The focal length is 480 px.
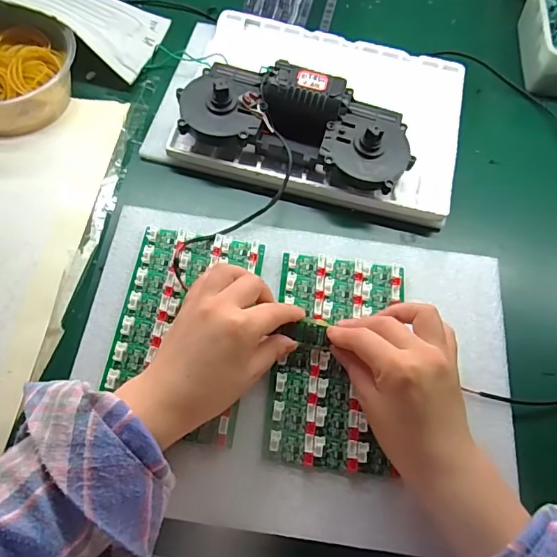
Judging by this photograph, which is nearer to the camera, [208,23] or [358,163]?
[358,163]

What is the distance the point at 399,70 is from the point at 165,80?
0.837ft

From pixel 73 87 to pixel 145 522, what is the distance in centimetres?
43.6

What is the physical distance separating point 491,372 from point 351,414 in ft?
0.41

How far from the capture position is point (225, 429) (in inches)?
14.22

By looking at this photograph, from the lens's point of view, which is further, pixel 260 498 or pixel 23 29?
pixel 23 29

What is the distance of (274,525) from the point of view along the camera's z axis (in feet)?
1.12

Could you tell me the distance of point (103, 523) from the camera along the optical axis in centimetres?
28.1

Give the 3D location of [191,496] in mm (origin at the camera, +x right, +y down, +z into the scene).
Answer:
(-62, 156, 345)

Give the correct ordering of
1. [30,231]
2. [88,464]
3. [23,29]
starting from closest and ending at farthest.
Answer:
1. [88,464]
2. [30,231]
3. [23,29]

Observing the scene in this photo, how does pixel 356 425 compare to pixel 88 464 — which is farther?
pixel 356 425

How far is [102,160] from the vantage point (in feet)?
1.54

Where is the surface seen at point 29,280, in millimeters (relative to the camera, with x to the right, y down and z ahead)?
(-217, 2, 410)

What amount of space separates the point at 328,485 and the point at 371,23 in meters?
0.53

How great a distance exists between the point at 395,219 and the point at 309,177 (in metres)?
0.09

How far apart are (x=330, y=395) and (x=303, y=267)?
11.2 centimetres

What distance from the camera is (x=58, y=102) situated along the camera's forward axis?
0.48 metres

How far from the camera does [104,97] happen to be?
20.08 inches

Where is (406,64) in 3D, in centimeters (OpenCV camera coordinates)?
(14.1, -23.6, 53.0)

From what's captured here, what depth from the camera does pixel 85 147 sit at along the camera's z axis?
473mm

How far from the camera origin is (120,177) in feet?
1.53

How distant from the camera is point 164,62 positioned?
524 mm

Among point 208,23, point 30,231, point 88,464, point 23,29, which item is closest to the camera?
point 88,464
